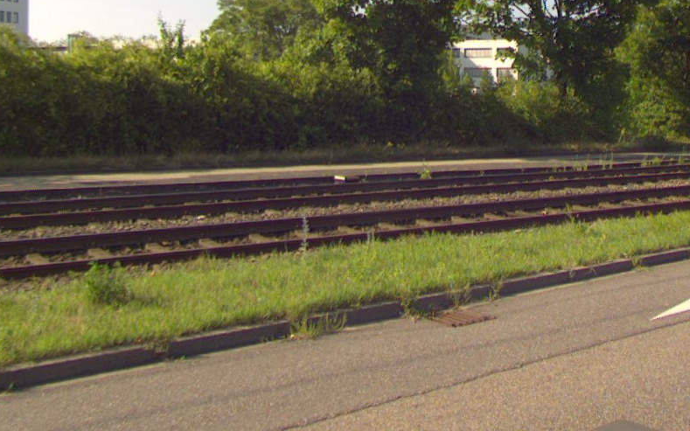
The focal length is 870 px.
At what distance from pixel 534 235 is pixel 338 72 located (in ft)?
53.9

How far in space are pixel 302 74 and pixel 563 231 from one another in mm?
15872

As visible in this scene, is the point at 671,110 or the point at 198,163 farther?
the point at 671,110

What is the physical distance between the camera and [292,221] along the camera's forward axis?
37.9 feet

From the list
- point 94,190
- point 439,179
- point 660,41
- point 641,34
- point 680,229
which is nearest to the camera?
point 680,229

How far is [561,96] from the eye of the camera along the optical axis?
3129 centimetres

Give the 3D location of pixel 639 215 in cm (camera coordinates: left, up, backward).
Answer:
(-407, -1, -1190)

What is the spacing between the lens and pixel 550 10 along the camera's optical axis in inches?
1275

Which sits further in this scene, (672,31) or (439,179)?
(672,31)

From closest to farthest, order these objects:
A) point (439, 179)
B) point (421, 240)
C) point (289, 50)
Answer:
point (421, 240) → point (439, 179) → point (289, 50)

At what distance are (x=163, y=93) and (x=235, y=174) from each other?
15.1ft

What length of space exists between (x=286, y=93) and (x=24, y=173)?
311 inches

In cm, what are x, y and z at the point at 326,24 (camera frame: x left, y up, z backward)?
(58, 589, -2738)

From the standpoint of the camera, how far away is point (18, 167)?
1962cm

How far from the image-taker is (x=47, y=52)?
2066 cm

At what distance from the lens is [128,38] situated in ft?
76.6

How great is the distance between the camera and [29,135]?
20614mm

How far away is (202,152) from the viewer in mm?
22665

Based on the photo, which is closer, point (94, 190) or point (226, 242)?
point (226, 242)

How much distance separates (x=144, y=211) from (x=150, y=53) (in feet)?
38.8

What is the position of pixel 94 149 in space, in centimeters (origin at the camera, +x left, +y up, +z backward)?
(621, 158, -2182)

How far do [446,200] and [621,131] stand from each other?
20.1 metres

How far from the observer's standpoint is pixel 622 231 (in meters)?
9.98
